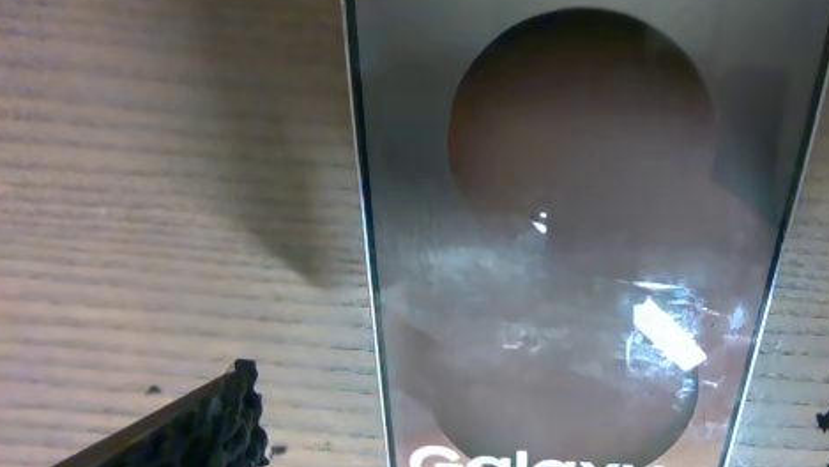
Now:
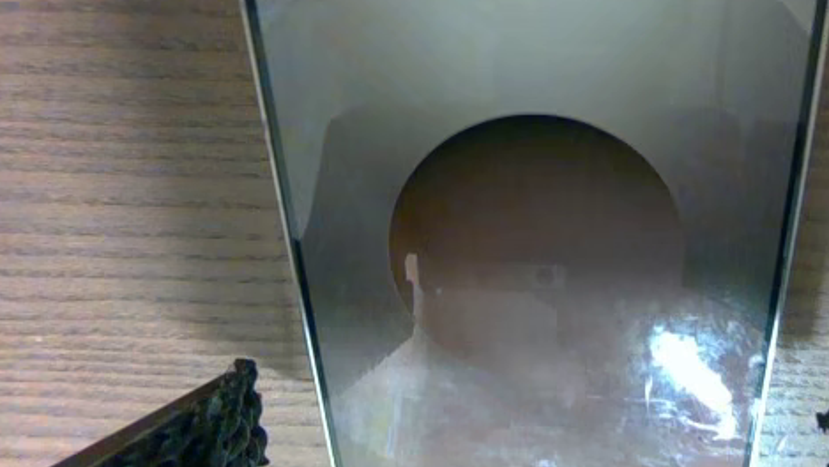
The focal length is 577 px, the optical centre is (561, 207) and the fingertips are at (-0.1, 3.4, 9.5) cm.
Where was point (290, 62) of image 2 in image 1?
out of view
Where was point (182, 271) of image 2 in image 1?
[241, 151]
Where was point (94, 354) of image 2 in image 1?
[154, 228]
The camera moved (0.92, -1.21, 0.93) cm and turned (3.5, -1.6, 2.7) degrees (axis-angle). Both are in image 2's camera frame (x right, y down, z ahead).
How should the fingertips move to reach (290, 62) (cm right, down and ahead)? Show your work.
In image 1: out of view, so can't triangulate
Estimated depth ~ 8.4 cm
Right of the camera = (x - centre x) * depth / focal length = (290 - 561) * 8.4 / 577 = -3.9 cm
Down from the camera = (y - centre y) * depth / focal length = (62 - 207) * 8.4 / 577 = -2.1 cm
Offset = (right, down, depth) - fingertips = (-3.9, -2.1, 8.4) - (-0.1, 3.4, 9.5) = (-3.8, -5.5, -1.1) cm
Between the fingers? no
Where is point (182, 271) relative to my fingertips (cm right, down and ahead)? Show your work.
In image 1: (241, 151)
Lens distortion: small
Without the rotation = (241, 151) rotated by (-3.5, 1.6, -2.7) degrees = (261, 201)
Disparity in x = 261 - 182 = 79 px
Pixels from centre = 261 - 561 = -300 px
Depth = (focal length * move right - pixels from centre * move ahead) / disparity = (577 * 0.92 - (-300) * 0.93) / 79 = (530.84 - (-279)) / 79 = 809.84 / 79 = 10.3 cm
Right of the camera = (x - centre x) * depth / focal length = (182 - 561) * 10.3 / 577 = -6.8 cm
Down from the camera = (y - centre y) * depth / focal length = (271 - 207) * 10.3 / 577 = 1.1 cm
Offset = (right, down, depth) - fingertips = (-6.8, 1.1, 10.3) - (-0.1, 3.4, 9.5) = (-6.7, -2.3, 0.8) cm
Between the fingers? no
